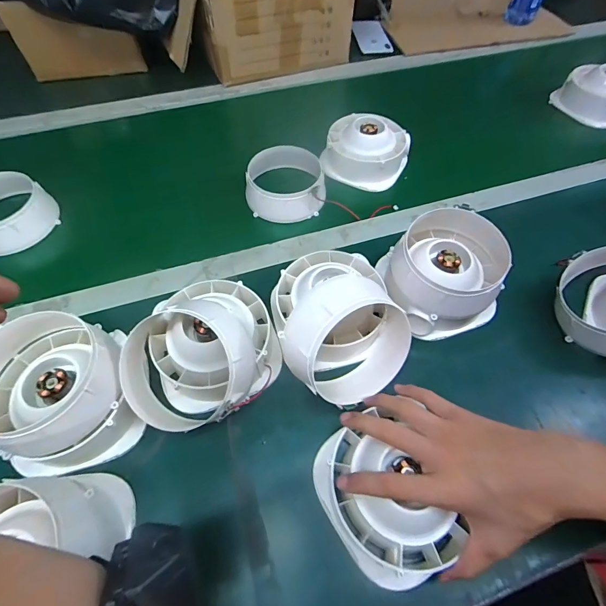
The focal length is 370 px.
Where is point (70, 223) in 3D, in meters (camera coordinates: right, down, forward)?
(-0.599, -0.207, 0.928)

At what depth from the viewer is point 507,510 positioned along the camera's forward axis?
27.5 cm

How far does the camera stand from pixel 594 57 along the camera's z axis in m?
1.048

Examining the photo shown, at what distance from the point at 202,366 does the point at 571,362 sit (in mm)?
425

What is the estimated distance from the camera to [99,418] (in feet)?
1.148

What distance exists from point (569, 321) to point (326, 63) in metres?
0.688

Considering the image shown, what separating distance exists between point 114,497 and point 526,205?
25.82 inches

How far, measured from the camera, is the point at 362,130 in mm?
573

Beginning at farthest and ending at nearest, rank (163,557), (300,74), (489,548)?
(300,74), (489,548), (163,557)

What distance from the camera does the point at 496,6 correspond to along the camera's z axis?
0.875 m

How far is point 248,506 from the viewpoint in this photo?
36.4 cm

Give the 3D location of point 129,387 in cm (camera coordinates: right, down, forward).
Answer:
(-16.9, 8.1, 36.2)

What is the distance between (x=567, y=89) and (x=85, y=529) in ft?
3.309

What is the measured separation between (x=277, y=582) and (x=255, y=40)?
82.3 cm

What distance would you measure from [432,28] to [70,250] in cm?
109.0

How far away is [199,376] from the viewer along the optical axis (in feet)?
1.253

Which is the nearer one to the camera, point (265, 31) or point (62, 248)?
point (265, 31)

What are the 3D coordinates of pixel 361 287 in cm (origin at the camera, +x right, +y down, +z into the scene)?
(5.7, -1.7, 35.8)

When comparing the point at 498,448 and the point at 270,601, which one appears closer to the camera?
the point at 498,448

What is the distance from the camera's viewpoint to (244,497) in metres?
0.367

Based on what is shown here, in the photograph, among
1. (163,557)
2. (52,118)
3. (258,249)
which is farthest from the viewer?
(52,118)

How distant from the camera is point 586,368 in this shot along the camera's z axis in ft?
1.422

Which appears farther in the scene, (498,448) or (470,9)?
(470,9)
